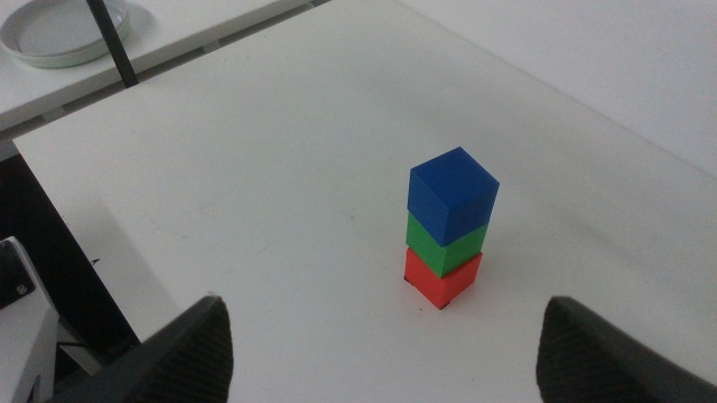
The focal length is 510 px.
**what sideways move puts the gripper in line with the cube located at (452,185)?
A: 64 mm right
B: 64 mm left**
A

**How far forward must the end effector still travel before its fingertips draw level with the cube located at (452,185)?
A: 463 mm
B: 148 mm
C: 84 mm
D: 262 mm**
D

